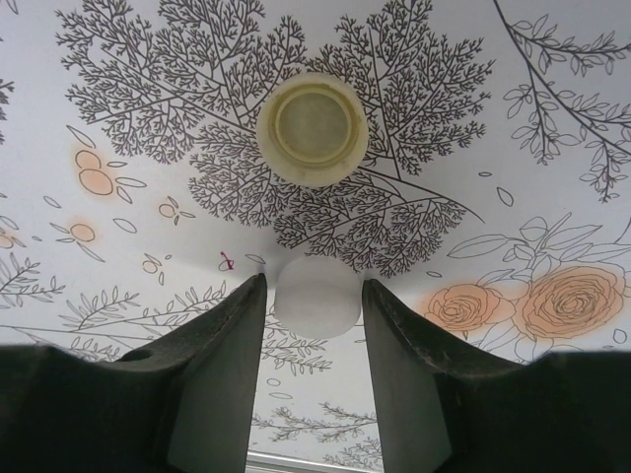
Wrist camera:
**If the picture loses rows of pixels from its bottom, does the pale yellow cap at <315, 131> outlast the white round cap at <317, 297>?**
yes

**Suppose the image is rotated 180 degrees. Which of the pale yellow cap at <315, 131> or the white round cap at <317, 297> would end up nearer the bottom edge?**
the pale yellow cap

